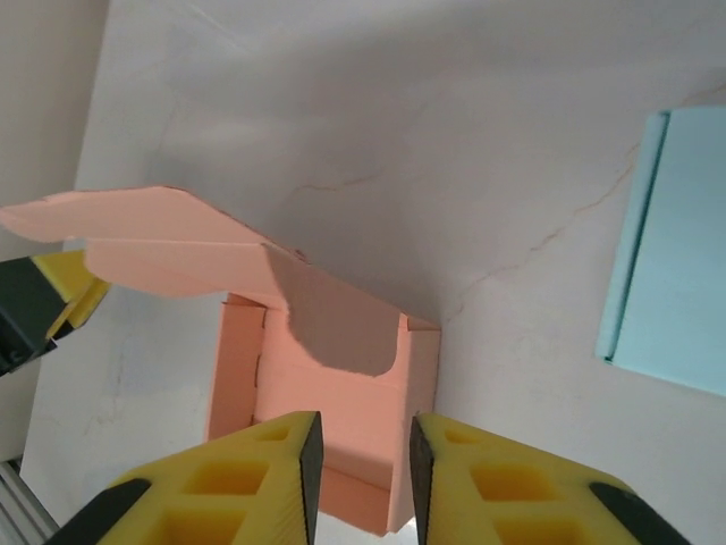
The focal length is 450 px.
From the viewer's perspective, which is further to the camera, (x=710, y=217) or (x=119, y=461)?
(x=119, y=461)

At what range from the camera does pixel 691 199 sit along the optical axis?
16.2 centimetres

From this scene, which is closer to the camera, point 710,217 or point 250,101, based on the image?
point 710,217

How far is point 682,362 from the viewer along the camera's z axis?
158mm

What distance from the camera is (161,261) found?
0.221 metres

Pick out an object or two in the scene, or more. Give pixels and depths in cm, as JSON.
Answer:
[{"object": "blue box", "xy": [669, 250], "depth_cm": 16.4}]

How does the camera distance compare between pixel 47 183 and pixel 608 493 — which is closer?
pixel 608 493

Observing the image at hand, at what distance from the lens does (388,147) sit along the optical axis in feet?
0.966

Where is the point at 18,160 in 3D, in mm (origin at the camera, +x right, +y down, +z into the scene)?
(-452, -148, 583)

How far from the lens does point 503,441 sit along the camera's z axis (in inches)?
3.00

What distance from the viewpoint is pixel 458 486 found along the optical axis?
6.3 centimetres

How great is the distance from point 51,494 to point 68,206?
1.731ft

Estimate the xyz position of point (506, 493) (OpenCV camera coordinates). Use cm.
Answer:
(2.3, 3.6, 7.1)

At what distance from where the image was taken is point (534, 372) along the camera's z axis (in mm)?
228

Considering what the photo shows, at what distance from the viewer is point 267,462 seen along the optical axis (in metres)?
0.070

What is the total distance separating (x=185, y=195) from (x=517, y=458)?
0.102 m

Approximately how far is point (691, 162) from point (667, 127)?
0.057 ft
